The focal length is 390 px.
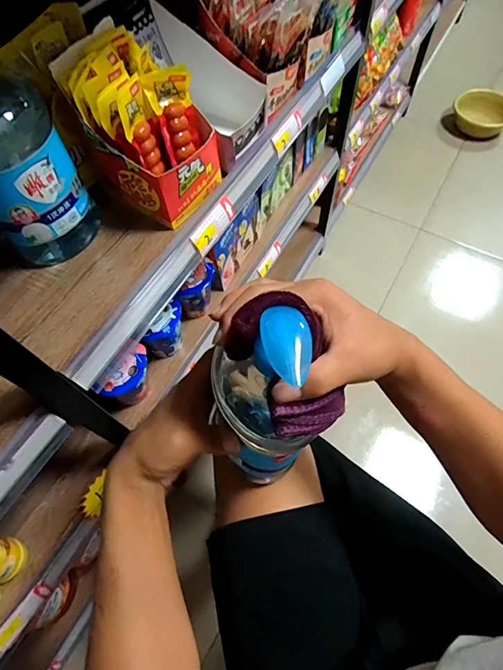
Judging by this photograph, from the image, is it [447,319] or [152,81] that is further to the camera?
[447,319]

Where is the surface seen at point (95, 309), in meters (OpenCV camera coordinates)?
(-0.194, -0.032, 0.484)

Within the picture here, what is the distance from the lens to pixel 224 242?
2.431ft

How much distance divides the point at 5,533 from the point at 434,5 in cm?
198.7

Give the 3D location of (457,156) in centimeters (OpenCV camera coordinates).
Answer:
(89.4, -77.4, 168.4)

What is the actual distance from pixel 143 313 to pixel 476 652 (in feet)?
1.523

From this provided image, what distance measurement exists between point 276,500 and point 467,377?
163.0 cm

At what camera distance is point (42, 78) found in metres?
0.465

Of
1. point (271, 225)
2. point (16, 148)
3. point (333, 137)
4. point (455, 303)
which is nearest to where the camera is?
point (16, 148)

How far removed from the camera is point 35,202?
439 mm

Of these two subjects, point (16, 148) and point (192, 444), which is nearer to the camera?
point (192, 444)

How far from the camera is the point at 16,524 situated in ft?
2.031

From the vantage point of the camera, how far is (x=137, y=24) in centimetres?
56.1

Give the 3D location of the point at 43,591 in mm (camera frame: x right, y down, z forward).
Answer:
(-321, 397, 601)

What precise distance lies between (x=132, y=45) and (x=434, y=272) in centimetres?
141.3

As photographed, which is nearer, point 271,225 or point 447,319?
point 271,225

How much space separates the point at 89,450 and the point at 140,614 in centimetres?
39.0

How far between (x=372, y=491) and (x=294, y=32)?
0.643 metres

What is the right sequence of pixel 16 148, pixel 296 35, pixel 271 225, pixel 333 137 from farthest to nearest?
pixel 333 137
pixel 271 225
pixel 296 35
pixel 16 148

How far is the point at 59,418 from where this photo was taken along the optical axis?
445 mm

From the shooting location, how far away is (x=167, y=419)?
0.339 metres

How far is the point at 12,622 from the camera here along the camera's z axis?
0.570 m

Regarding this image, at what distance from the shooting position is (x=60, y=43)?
1.548 ft
